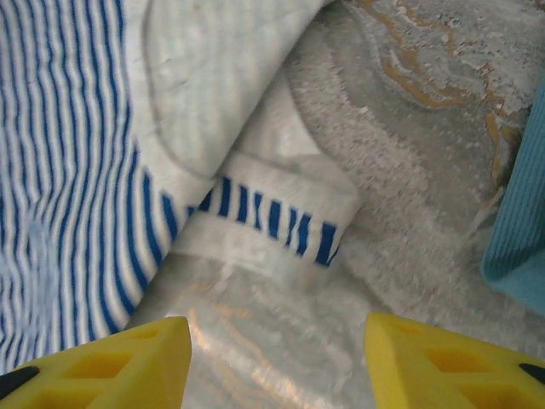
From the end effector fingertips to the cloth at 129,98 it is 0.136 metres.
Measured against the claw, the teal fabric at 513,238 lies right.
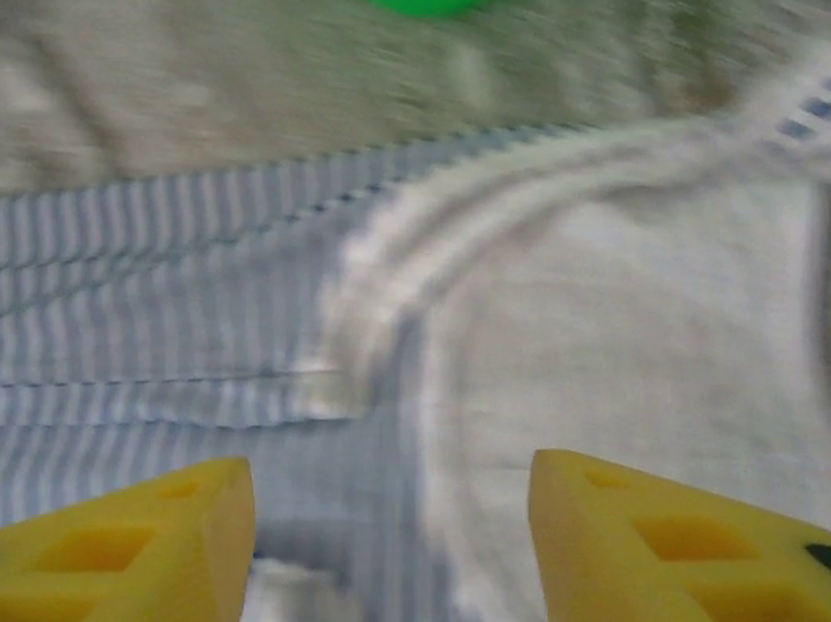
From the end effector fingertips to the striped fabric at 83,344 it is 0.174 metres.
